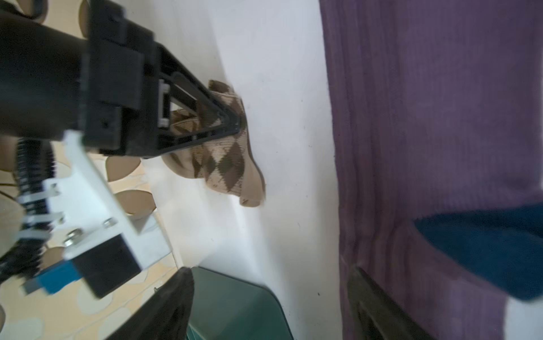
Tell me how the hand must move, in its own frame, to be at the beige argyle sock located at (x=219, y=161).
0.043 meters left, 0.021 meters up and 0.089 meters forward

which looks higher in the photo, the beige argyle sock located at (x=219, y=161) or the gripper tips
the beige argyle sock located at (x=219, y=161)

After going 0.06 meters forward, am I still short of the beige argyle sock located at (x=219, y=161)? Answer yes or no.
yes

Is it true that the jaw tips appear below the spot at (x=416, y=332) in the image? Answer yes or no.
no

